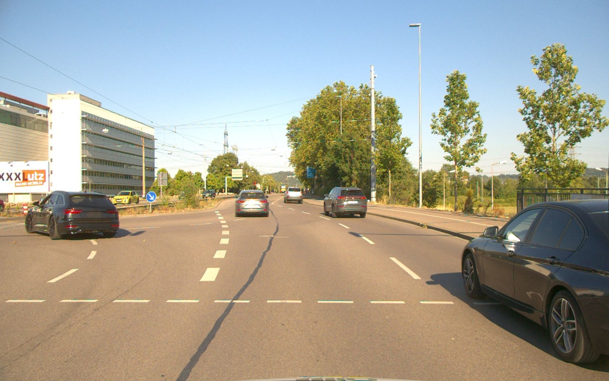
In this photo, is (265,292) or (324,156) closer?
(265,292)

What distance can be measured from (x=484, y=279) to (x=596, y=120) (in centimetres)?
1675

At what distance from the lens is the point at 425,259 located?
1153 centimetres

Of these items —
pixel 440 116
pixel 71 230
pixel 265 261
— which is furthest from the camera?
pixel 440 116

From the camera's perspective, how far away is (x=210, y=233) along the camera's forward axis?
17.9 meters

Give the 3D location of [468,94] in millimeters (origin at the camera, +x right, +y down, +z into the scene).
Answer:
(9989, -5566, 32149)

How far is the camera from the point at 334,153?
6082 cm

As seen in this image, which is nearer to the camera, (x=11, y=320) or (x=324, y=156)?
(x=11, y=320)

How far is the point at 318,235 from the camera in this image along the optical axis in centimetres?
1712

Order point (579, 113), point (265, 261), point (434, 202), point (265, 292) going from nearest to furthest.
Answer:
point (265, 292) → point (265, 261) → point (579, 113) → point (434, 202)

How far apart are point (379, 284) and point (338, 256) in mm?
3736

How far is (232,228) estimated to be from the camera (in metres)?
20.0

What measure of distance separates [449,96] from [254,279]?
26.5 m

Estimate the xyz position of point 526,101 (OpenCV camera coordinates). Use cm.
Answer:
(908, -344, 2140)

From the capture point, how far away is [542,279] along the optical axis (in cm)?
527

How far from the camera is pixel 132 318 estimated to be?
6155 millimetres

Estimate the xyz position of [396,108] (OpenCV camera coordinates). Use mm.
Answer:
(7555, -6467, 44294)

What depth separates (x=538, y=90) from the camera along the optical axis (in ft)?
70.0

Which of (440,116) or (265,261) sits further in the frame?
(440,116)

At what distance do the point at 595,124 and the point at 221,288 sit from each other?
60.7ft

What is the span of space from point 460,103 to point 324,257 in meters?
22.9

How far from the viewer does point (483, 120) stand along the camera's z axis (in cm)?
3248

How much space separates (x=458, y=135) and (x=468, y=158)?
5.07 feet
